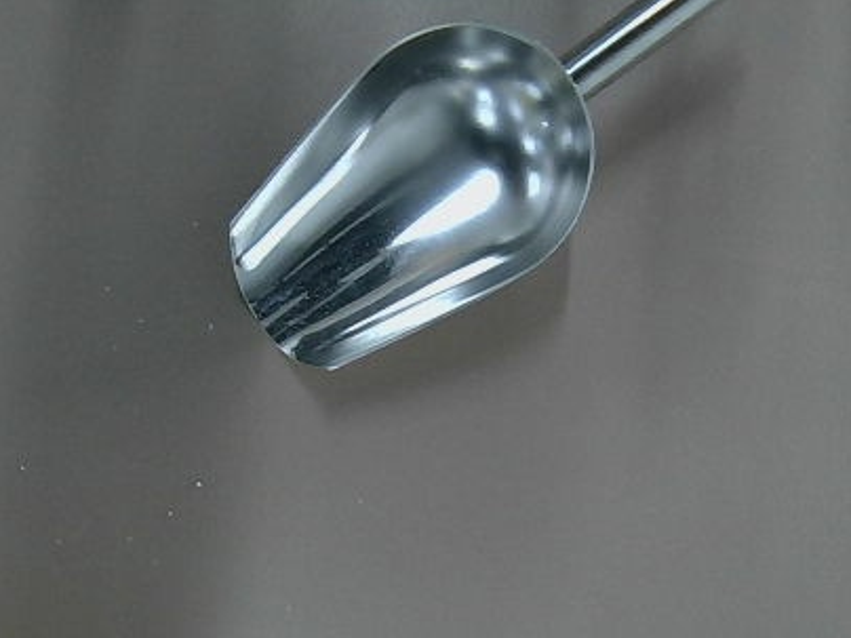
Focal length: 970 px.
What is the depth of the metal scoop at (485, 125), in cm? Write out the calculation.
True size ≈ 9.0 cm
Endpoints: (398, 46), (578, 209)
Size in the image = √((578 − 398)² + (209 − 46)²) = 243 px
Distance from the camera = focal length × true size / size in the image = 970 × 9.0 / 243 = 35.9 cm
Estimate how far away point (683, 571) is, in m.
0.397
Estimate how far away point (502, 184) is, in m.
0.374
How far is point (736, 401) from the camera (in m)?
0.400
